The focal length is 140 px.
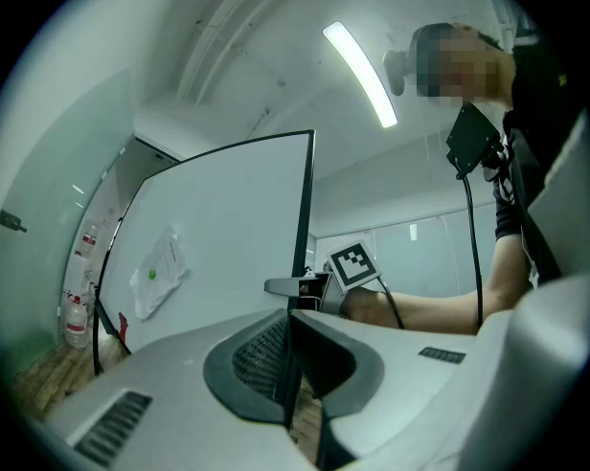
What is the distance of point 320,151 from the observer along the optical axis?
8.169 ft

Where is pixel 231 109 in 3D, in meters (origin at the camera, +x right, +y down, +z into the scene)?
(-0.977, -1.980, 1.724)

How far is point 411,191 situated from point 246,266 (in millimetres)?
2715

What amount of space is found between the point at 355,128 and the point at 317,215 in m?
1.835

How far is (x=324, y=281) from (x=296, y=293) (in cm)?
4.8

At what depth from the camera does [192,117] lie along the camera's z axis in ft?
4.568

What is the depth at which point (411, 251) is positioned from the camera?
177.1 cm

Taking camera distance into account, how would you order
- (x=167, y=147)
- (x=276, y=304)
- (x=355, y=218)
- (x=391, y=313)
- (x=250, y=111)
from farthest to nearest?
1. (x=355, y=218)
2. (x=250, y=111)
3. (x=167, y=147)
4. (x=276, y=304)
5. (x=391, y=313)

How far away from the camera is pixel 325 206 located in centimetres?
307.1

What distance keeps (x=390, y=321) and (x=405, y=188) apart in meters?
2.665

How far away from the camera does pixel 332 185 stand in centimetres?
306.3

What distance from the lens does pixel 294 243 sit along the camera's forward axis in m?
0.266

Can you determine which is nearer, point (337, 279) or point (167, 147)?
point (337, 279)

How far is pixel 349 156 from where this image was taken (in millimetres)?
2494

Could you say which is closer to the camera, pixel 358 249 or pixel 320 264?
pixel 358 249

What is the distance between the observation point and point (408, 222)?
190.1 centimetres

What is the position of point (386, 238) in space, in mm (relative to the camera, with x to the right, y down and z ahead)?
(1442, 50, 2075)

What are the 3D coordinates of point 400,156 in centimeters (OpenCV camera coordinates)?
(193.2, -144.0, 212.3)

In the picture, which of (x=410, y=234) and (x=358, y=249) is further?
(x=410, y=234)

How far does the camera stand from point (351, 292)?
0.658ft

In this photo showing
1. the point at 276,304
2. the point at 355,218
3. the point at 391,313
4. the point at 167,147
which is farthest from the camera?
the point at 355,218

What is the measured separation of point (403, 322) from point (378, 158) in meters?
3.155

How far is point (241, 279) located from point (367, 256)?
0.214 m
